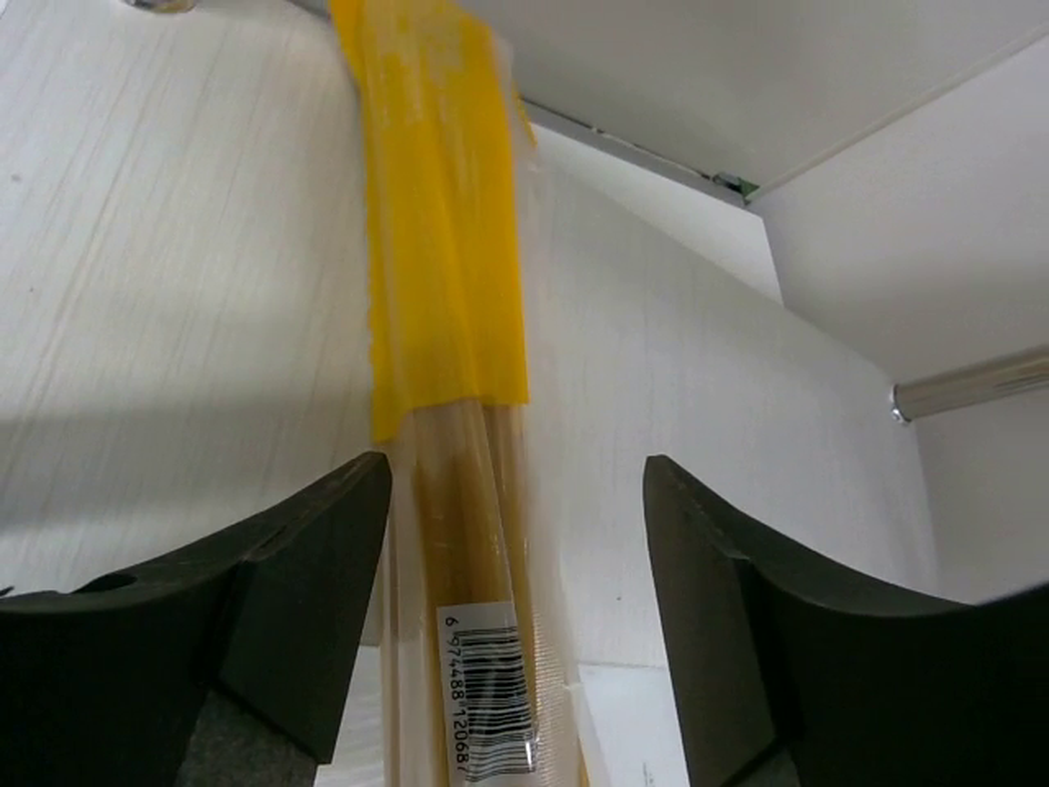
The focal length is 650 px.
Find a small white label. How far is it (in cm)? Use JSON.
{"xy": [489, 730], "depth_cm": 13.5}
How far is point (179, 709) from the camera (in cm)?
6.5
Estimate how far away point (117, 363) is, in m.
0.16
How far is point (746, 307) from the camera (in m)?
0.35
